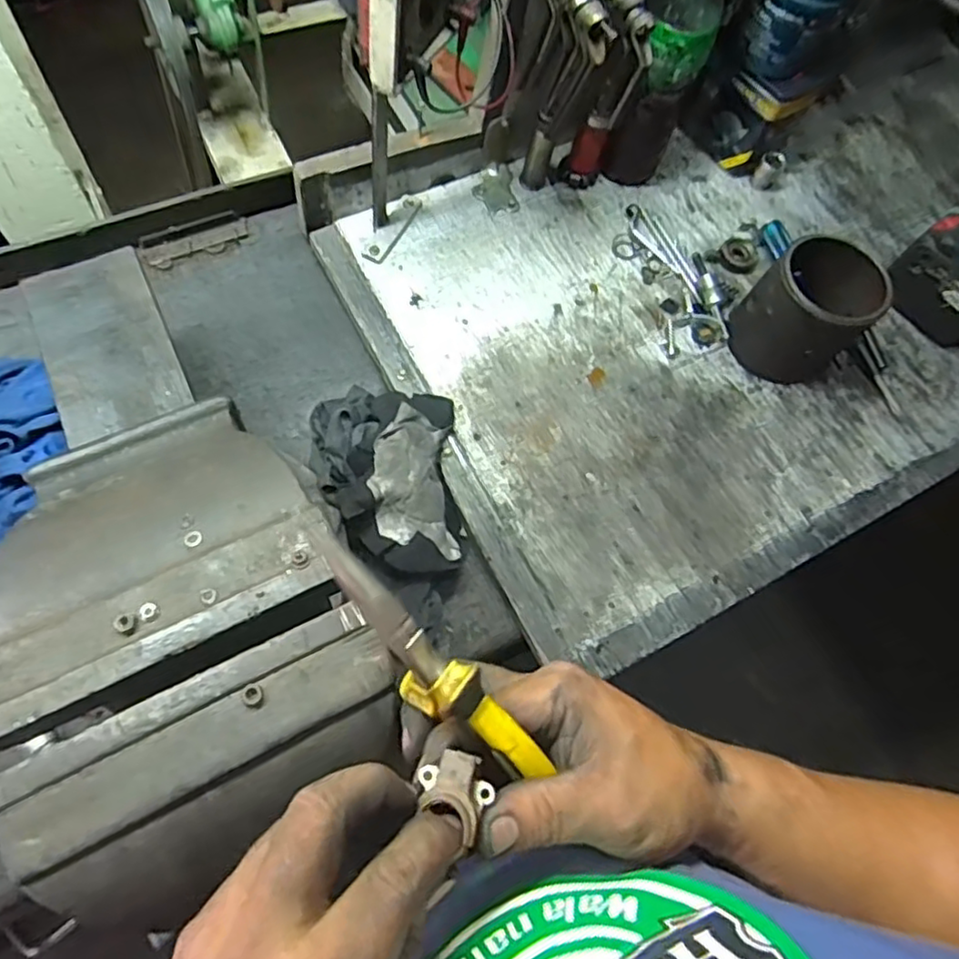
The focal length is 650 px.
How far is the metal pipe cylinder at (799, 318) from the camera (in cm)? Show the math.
Edge pixels: (745, 371), (865, 251)
Physical size ≈ 18.3 cm
Apparent size = √((865 − 745)² + (371 − 251)²) = 170 px
Depth = focal length × physical size ÷ apparent size = 650 × 18.3 ÷ 170 = 70.0 cm
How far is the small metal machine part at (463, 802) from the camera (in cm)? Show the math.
Edge pixels: (416, 771), (478, 835)
Physical size ≈ 3.8 cm
Apparent size = √((478 − 416)² + (835 − 771)²) = 89 px
Depth = focal length × physical size ÷ apparent size = 650 × 3.8 ÷ 89 = 27.8 cm
